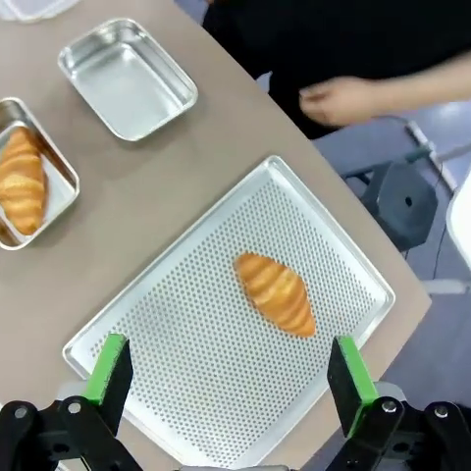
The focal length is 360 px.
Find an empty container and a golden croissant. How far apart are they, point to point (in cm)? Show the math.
Empty container: pixel (129, 79), depth ≈ 47.2 cm
Golden croissant: pixel (276, 292), depth ≈ 44.3 cm
Difference across the image ≈ 36.7 cm
Depth difference = 47.2 − 44.3 = 2.9 cm
Distance = √(difference across the image² + depth difference²) = √(36.7² + 2.9²) = 36.8 cm
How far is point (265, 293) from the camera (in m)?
0.445
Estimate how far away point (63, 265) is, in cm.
42.4
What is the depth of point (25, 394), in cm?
38.7
